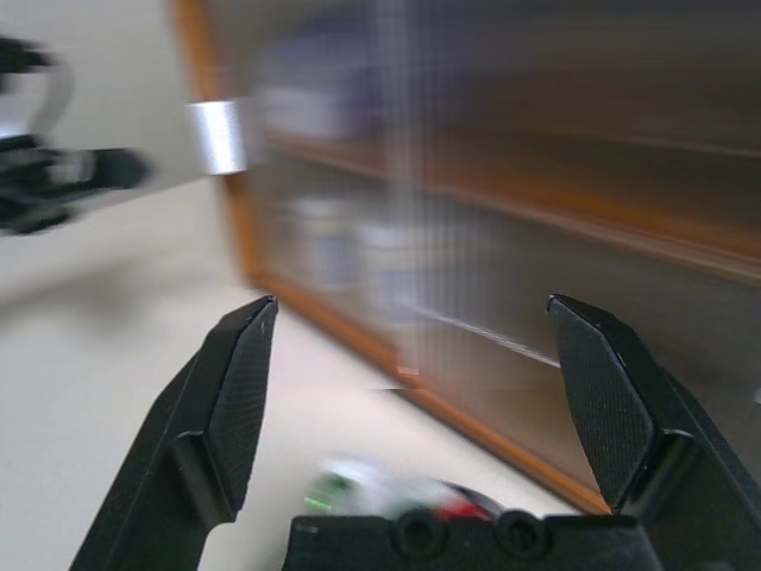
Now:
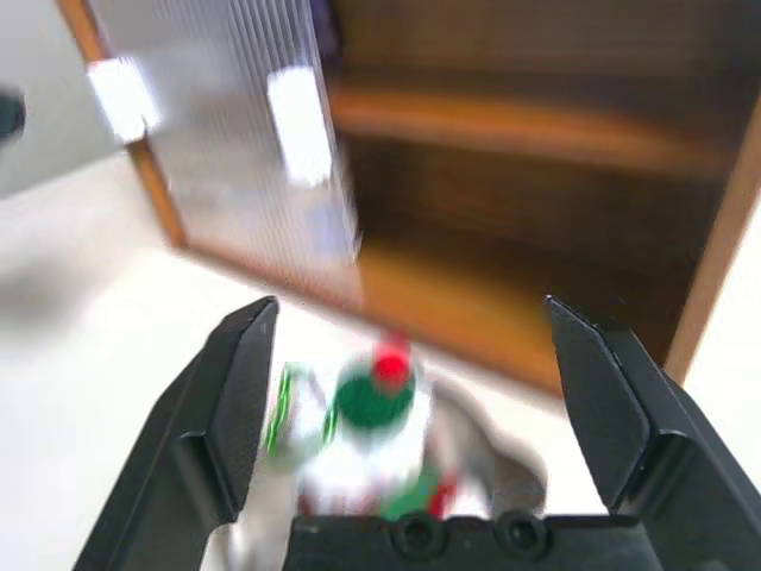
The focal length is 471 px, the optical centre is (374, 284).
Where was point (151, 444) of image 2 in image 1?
on the gripper
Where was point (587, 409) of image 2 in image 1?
on the gripper
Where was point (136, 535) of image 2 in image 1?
on the gripper
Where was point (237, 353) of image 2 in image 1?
on the gripper
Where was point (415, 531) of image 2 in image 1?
on the gripper
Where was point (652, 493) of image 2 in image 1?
on the gripper
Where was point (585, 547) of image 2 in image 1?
on the gripper
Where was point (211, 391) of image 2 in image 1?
on the gripper
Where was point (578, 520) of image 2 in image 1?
on the gripper
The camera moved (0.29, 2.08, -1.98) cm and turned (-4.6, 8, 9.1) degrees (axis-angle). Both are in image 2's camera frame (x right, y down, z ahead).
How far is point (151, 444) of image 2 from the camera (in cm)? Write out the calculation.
Same point in image 1: it moves with the camera, so can't triangulate
Depth: about 6.8 cm
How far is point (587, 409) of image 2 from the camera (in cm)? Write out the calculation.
Same point in image 1: it moves with the camera, so can't triangulate
Depth: about 8.9 cm
